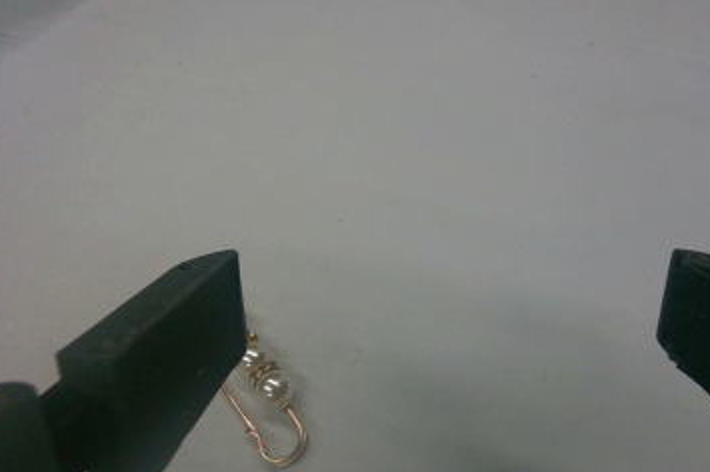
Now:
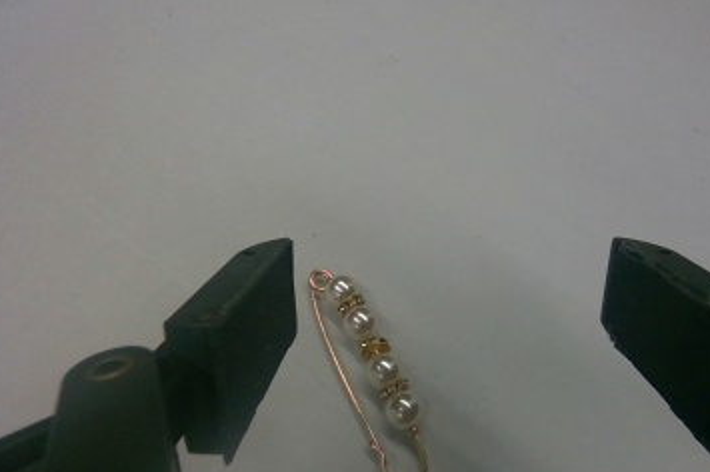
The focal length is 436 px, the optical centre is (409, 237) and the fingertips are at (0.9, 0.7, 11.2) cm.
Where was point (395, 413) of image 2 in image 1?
[264, 394]
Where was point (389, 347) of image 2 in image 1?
[260, 340]
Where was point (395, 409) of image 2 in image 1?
[263, 390]
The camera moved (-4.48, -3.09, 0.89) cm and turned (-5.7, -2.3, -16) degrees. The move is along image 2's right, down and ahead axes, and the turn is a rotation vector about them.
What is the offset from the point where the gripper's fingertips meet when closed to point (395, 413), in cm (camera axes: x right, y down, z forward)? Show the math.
Match in image 1: (264, 394)
Lens distortion: small
Corrected for the turn = (264, 394) rotated by (5.7, 2.3, 16) degrees = (256, 304)
Parallax in x = 256 - 395 = -139 px
Pixels from centre = 256 - 409 = -153 px
Depth = (focal length × move right - pixels from centre × move ahead) / parallax = (436 × (-4.48) - (-153) × 0.89) / (-139) = (-1953.28 - (-136.17)) / (-139) = -1817.11 / (-139) = 13.1 cm
Right of the camera = (x - centre x) × depth / focal length = (395 - 409) × 13.1 / 436 = -0.4 cm
Down from the camera = (y - centre y) × depth / focal length = (413 - 237) × 13.1 / 436 = 5.3 cm
Offset = (right, down, depth) - fingertips = (-0.4, 5.3, 13.1) - (0.9, 0.7, 11.2) = (-1.3, 4.6, 1.9) cm
Between the fingers? no
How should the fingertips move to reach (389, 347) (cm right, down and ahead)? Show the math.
Match in image 1: (260, 340)
Lens distortion: small
Corrected for the turn = (260, 340) rotated by (5.7, 2.3, 16) degrees = (265, 253)
Parallax in x = 265 - 389 = -124 px
Pixels from centre = 265 - 409 = -144 px
Depth = (focal length × move right - pixels from centre × move ahead) / parallax = (436 × (-4.48) - (-144) × 0.89) / (-124) = (-1953.28 - (-128.16)) / (-124) = -1825.12 / (-124) = 14.7 cm
Right of the camera = (x - centre x) × depth / focal length = (389 - 409) × 14.7 / 436 = -0.7 cm
Down from the camera = (y - centre y) × depth / focal length = (347 - 237) × 14.7 / 436 = 3.7 cm
Offset = (right, down, depth) - fingertips = (-0.7, 3.7, 14.7) - (0.9, 0.7, 11.2) = (-1.6, 3.0, 3.5) cm
Between the fingers? no
